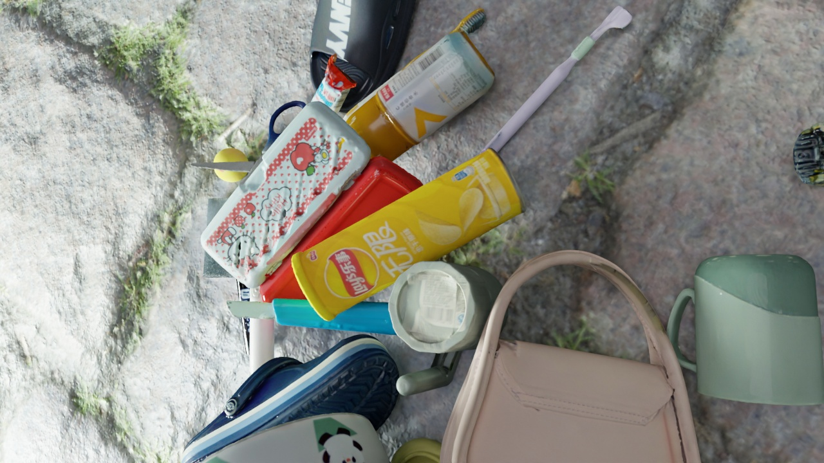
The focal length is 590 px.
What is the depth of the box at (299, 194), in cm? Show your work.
Edges: (336, 113), (204, 275)
Real size parallel to the image plane ≈ 20.9 cm
Size in the image = √((336 − 204)² + (275 − 113)²) = 209 px
Depth = focal length × real size / size in the image = 590 × 20.9 / 209 = 59.0 cm
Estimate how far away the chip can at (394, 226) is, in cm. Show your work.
Edges: (302, 293), (510, 179)
Real size parallel to the image plane ≈ 22.2 cm
Size in the image = √((510 − 302)² + (293 − 179)²) = 237 px
Depth = focal length × real size / size in the image = 590 × 22.2 / 237 = 55.3 cm
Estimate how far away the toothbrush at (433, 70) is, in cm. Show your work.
Edges: (346, 122), (485, 12)
Real size parallel to the image plane ≈ 18.6 cm
Size in the image = √((485 − 346)² + (122 − 12)²) = 177 px
Depth = focal length × real size / size in the image = 590 × 18.6 / 177 = 62.0 cm
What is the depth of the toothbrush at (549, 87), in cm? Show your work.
Edges: (489, 148), (627, 10)
Real size parallel to the image plane ≈ 18.8 cm
Size in the image = √((627 − 489)² + (148 − 10)²) = 195 px
Depth = focal length × real size / size in the image = 590 × 18.8 / 195 = 56.9 cm
